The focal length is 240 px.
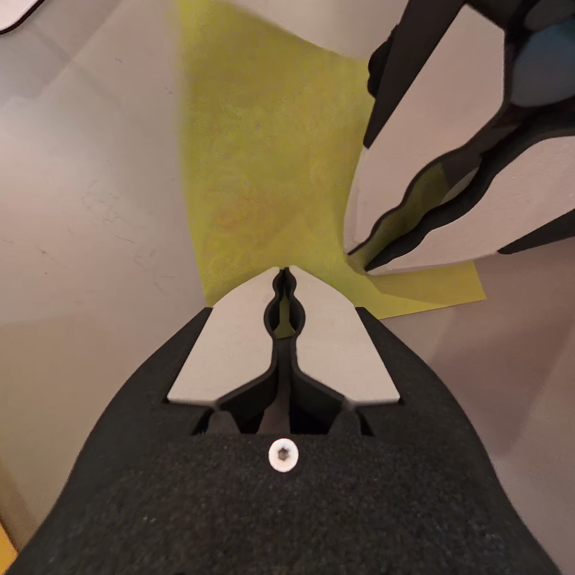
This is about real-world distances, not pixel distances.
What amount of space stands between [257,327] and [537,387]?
14.7 centimetres

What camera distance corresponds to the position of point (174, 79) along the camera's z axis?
17.6 cm

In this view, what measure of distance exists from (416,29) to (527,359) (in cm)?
15.2

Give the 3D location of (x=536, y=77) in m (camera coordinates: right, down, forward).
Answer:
(0.082, -0.069, 0.079)

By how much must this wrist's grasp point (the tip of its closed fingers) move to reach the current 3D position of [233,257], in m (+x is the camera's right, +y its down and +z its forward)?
(-0.033, -0.009, 0.008)

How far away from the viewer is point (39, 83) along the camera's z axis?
0.623 ft

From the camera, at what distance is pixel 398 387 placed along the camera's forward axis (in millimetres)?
66

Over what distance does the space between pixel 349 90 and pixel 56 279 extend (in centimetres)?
23.3

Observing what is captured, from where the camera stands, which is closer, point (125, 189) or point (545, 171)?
point (545, 171)

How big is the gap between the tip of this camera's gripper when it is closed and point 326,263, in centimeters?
2.5

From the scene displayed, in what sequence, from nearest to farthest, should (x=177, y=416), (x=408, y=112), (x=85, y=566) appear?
(x=85, y=566), (x=177, y=416), (x=408, y=112)

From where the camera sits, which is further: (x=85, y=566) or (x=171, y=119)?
(x=171, y=119)

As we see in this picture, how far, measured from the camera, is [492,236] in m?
0.091

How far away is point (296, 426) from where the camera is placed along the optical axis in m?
0.132

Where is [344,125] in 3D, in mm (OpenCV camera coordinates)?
(37, -105, 156)

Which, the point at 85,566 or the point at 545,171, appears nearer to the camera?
the point at 85,566

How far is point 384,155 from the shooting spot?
0.302 feet

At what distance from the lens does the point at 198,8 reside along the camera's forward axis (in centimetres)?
18.4

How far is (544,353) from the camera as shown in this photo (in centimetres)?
12.4

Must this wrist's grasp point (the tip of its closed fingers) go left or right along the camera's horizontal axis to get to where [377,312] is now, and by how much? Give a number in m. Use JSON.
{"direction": "right", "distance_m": 0.052}

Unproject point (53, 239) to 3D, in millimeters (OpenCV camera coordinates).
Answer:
(-162, -33, 168)

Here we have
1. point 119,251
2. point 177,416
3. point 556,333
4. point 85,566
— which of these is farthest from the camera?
point 119,251

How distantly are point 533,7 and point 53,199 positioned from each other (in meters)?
0.254

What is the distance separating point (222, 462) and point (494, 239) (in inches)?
4.48

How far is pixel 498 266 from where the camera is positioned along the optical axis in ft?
0.436

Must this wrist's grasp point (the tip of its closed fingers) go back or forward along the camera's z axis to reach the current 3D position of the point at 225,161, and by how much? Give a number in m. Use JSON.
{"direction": "forward", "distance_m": 0.019}

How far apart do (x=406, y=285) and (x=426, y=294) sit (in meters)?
0.012
